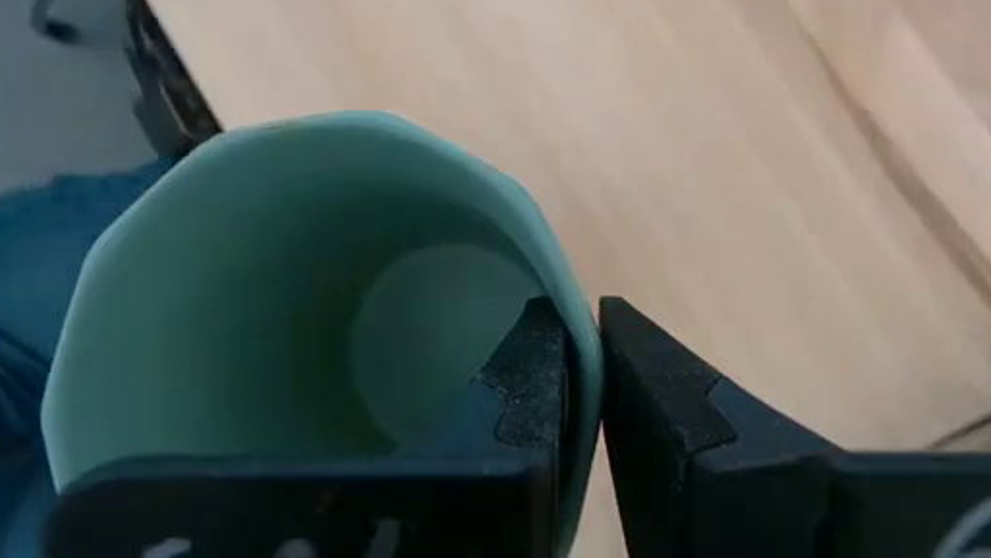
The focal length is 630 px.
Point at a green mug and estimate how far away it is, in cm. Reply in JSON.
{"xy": [308, 284], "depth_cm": 14.4}
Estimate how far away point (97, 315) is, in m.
0.100
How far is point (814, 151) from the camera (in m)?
0.360
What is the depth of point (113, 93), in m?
1.145
